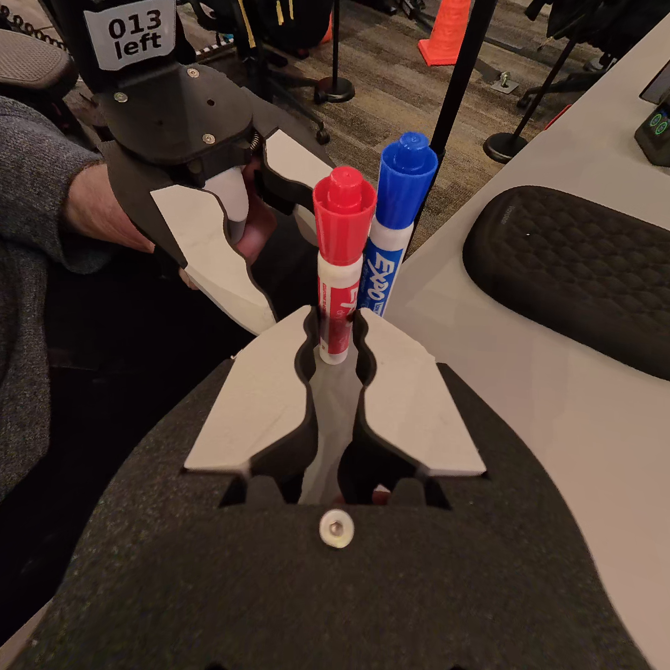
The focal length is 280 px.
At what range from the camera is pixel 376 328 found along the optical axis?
0.360ft

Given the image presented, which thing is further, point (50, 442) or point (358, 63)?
point (358, 63)

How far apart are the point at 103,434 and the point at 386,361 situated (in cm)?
23.1

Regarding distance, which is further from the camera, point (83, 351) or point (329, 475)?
point (83, 351)

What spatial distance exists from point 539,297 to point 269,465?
8.03 inches

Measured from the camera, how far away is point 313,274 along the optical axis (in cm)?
25.2

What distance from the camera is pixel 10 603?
0.171 m

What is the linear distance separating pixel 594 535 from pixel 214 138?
11.07 inches

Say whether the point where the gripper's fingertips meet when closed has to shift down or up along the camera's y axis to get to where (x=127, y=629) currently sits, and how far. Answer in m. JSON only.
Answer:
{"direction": "down", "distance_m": 0.051}

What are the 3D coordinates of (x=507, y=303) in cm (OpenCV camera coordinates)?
(12.4, -2.3, 20.1)

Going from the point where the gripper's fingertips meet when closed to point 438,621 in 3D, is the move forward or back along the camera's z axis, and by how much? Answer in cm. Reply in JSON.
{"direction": "back", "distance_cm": 10.3}

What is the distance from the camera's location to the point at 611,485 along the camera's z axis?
6.08 inches

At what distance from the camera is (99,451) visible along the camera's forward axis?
206 millimetres

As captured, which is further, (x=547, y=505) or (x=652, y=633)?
(x=652, y=633)

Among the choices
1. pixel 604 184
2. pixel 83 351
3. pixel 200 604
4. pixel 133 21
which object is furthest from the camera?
pixel 604 184

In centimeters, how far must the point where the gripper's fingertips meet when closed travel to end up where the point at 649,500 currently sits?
19.6

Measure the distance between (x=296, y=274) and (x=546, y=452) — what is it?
21.7cm

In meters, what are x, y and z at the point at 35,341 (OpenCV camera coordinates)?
(-0.216, 0.005, 0.203)

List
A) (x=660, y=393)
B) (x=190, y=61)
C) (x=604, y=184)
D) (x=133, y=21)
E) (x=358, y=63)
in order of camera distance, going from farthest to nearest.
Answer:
(x=358, y=63), (x=190, y=61), (x=604, y=184), (x=660, y=393), (x=133, y=21)

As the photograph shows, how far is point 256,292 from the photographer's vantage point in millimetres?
131

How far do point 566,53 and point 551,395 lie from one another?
5.655 ft

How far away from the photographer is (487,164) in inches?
57.12

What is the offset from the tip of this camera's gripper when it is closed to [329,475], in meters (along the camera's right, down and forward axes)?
(-0.004, 0.087, 0.011)

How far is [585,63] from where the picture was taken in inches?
75.55

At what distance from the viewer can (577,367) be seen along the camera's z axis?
0.185 meters

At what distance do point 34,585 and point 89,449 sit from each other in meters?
0.080

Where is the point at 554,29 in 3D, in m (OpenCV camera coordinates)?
(1.052, -1.461, 1.346)
